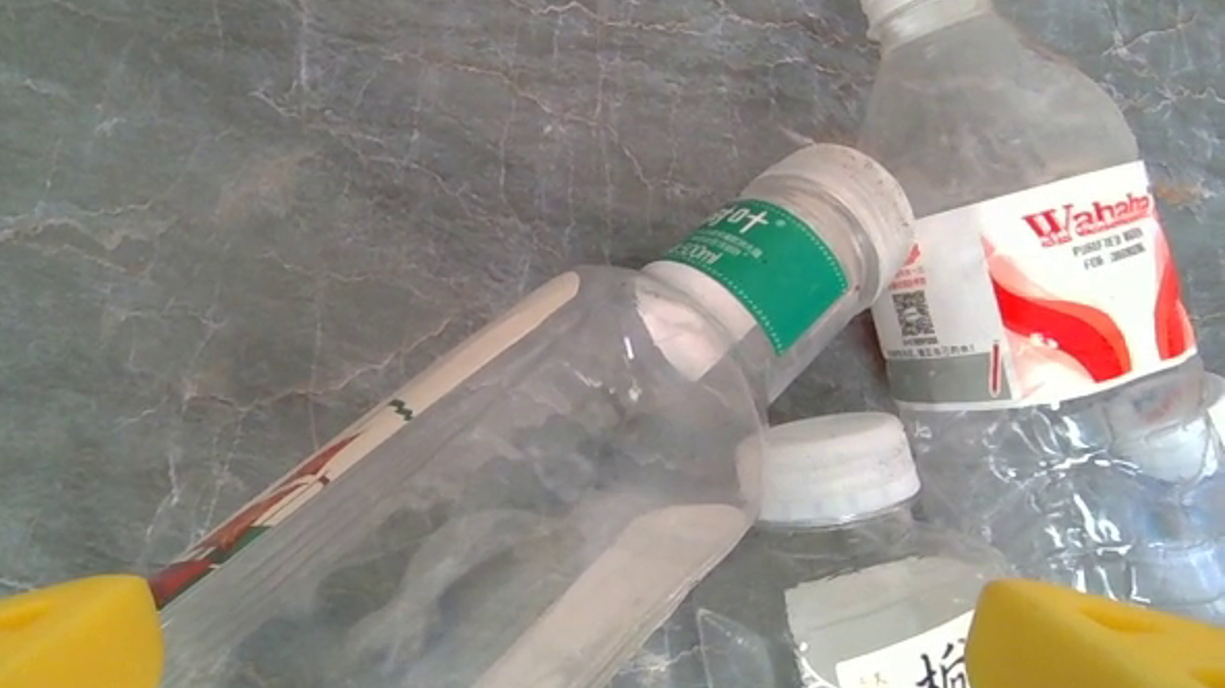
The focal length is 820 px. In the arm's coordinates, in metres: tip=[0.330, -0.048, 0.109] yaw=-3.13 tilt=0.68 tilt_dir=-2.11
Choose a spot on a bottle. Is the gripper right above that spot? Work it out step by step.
Bottle: at (392, 624)
Where the gripper would land: (436, 538)
Gap right in the image ≈ -0.001 m
Gap up in the image ≈ -0.024 m
Image right, in the arm's axes = (cos(yaw), sin(yaw)) = (cos(-3.13), sin(-3.13)) = (-1.000, -0.012)
Image up, in the arm's axes = (-sin(yaw), cos(yaw)) = (0.012, -1.000)
Move = gap right × image right + gap up × image up = -0.001 × (-1.000, -0.012) + (-0.024) × (0.012, -1.000) = (0.001, 0.024) m
Goal = tip + move = (0.330, -0.048) + (0.001, 0.024) = (0.331, -0.024) m
Length of the move = √(0.001² + 0.024²) = 0.024 m
Lined up (within 0.02 m)? 0.024 ≥ 0.02, so no
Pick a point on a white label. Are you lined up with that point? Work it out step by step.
White label: at (1033, 297)
Where the gripper would land: (436, 538)
Gap right in the image ≈ 0.134 m
Gap up in the image ≈ 0.047 m
Image right, in the arm's axes = (cos(yaw), sin(yaw)) = (cos(-3.13), sin(-3.13)) = (-1.000, -0.012)
Image up, in the arm's axes = (-sin(yaw), cos(yaw)) = (0.012, -1.000)
Move = gap right × image right + gap up × image up = 0.134 × (-1.000, -0.012) + 0.047 × (0.012, -1.000) = (-0.133, -0.049) m
Goal = tip + move = (0.330, -0.048) + (-0.133, -0.049) = (0.197, -0.097) m
Length of the move = √((-0.133)² + (-0.049)²) = 0.142 m
Lined up (within 0.02 m)? 0.142 ≥ 0.02, so no
